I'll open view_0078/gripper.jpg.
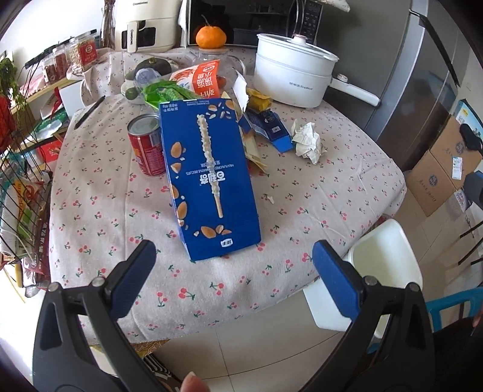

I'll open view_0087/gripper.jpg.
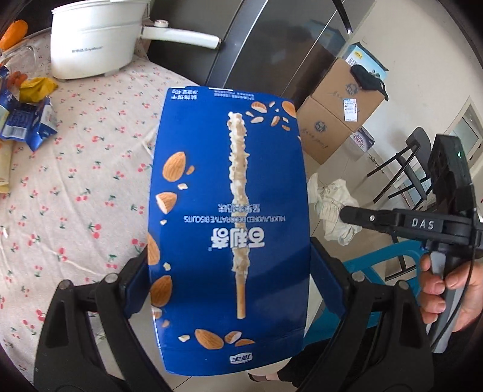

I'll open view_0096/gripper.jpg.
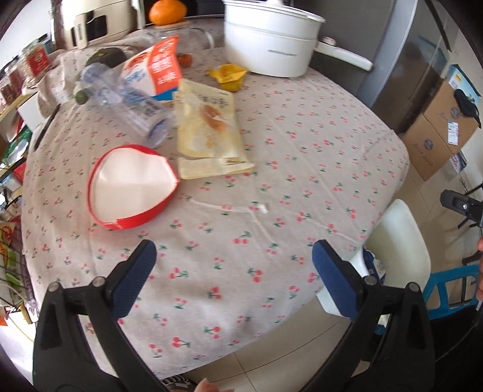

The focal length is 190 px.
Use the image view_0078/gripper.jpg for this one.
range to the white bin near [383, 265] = 33 cm.
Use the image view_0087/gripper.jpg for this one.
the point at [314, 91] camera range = 80 cm.
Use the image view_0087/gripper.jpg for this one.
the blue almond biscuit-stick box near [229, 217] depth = 9 cm.
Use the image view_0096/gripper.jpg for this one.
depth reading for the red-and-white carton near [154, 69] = 22 cm.
